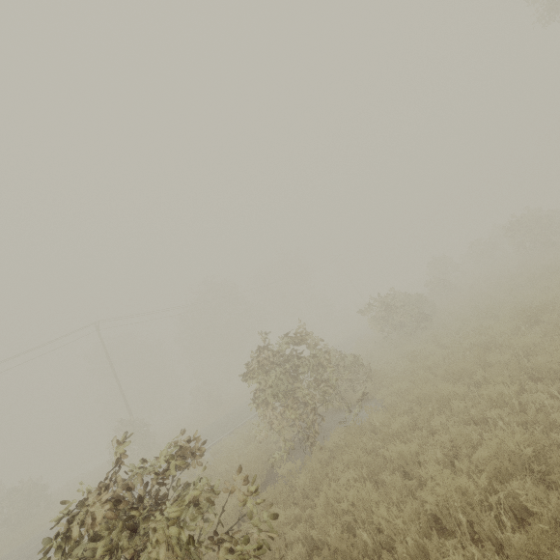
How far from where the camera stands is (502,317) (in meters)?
10.4

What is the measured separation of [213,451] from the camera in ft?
46.3

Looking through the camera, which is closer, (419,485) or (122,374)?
(419,485)

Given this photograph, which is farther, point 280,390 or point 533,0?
point 533,0

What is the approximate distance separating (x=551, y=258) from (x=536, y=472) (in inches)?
764

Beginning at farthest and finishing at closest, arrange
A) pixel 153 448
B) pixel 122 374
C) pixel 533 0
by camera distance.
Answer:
pixel 122 374 → pixel 153 448 → pixel 533 0

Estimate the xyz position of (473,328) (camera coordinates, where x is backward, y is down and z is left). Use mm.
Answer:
(-12182, 1934, -7610)

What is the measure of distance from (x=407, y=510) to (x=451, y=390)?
358 centimetres

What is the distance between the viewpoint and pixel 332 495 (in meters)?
5.54

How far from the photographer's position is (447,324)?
556 inches

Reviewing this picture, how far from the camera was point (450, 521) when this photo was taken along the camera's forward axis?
13.3 feet

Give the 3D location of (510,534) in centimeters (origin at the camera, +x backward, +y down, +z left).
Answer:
(-349, 288, -260)

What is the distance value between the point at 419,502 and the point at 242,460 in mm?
7662

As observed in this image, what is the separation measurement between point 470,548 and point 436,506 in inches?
31.1

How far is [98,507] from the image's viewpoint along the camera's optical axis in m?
3.59

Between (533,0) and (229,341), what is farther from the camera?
(229,341)

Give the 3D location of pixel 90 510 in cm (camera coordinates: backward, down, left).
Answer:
(-351, 263, 217)

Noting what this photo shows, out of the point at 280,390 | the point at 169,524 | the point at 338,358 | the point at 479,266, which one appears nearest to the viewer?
the point at 169,524

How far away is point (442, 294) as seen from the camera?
25829mm

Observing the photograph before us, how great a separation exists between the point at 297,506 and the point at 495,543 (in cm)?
362

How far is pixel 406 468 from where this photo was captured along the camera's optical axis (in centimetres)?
579
